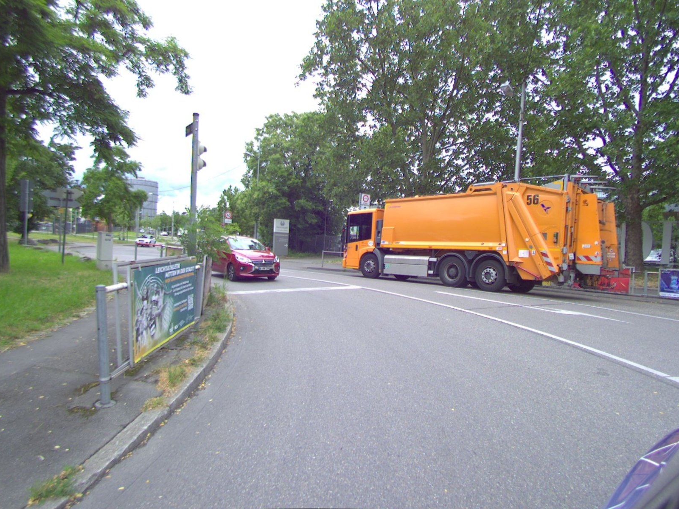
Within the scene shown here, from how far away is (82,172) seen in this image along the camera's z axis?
56.7 m

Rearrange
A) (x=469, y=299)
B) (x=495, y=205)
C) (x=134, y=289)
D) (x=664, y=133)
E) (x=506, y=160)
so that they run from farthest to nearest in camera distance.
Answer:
(x=506, y=160) → (x=664, y=133) → (x=495, y=205) → (x=469, y=299) → (x=134, y=289)

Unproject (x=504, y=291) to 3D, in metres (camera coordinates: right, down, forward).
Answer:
(5.05, 1.09, 13.27)

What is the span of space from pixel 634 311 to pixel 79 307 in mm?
11396

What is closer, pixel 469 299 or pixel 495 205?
pixel 469 299

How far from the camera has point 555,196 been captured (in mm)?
12512

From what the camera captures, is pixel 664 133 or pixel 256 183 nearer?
pixel 664 133

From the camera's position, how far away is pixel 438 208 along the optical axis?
15.3 m

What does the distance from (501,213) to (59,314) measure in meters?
12.1

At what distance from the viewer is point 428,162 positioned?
85.6 ft

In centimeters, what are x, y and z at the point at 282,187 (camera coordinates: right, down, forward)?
(-483, -547, 3538)

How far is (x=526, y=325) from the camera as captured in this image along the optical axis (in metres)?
7.67

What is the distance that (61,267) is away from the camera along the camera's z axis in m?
11.3

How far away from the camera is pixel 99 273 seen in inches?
422

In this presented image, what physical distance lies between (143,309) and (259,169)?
34.0m

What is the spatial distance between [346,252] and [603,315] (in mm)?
10861

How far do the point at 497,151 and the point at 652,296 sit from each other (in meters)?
14.3

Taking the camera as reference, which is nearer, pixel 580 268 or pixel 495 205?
pixel 580 268

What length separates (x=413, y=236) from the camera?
16.1 m

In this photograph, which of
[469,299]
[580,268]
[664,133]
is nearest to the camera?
[469,299]

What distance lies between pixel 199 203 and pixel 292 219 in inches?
1205

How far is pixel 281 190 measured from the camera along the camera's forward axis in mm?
37167

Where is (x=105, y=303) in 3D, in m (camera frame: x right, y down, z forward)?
(-1.95, 0.39, 3.41)
